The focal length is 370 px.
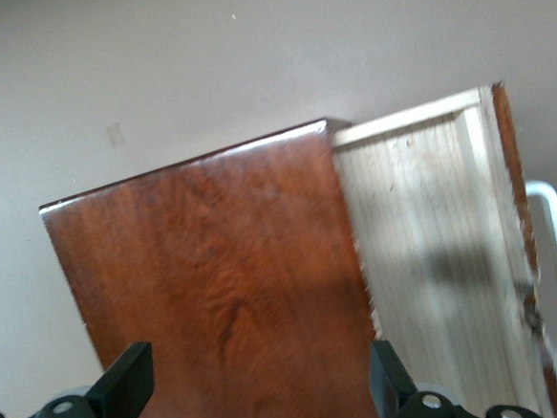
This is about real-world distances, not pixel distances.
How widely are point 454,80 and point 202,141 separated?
312mm

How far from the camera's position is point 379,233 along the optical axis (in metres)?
0.338

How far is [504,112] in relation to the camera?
0.258 m

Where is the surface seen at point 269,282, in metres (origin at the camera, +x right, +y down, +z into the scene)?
(-0.006, 0.056, 0.280)

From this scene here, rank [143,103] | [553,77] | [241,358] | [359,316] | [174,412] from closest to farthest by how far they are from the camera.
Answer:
[359,316], [241,358], [174,412], [553,77], [143,103]

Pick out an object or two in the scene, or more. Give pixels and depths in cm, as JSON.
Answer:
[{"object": "drawer tray", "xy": [437, 238], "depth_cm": 32.7}]

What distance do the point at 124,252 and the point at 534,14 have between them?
45.7 centimetres

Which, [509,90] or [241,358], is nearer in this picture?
[241,358]

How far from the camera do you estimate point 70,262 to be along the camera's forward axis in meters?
0.326

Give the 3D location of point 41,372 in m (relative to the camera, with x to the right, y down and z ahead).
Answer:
(-0.429, 0.296, 0.669)

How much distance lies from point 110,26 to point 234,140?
0.738 feet

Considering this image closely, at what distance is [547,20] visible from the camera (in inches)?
14.57

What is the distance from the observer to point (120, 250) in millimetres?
309

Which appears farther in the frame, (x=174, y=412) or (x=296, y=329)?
(x=174, y=412)

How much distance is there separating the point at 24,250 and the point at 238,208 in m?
0.526

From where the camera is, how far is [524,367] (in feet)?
0.951

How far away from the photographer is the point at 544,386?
10.78 inches

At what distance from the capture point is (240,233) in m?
0.278
